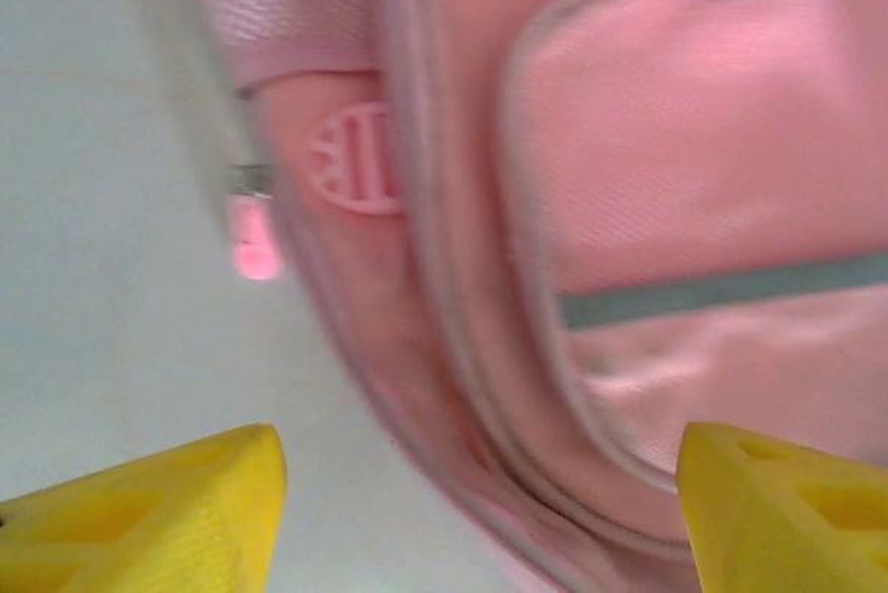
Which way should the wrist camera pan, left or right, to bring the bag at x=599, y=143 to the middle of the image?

right

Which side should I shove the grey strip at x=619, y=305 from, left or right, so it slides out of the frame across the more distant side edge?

right

